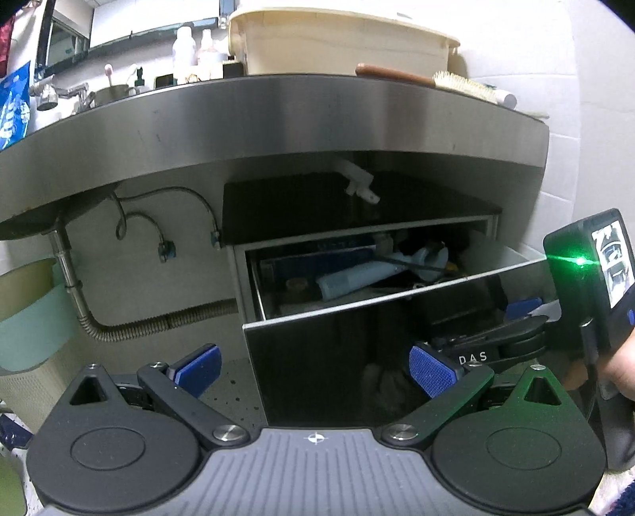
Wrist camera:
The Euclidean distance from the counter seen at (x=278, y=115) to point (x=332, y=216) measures 19.6 cm.
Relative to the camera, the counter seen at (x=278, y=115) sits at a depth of 22.4 cm.
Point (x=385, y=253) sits 50.0 cm from the camera.
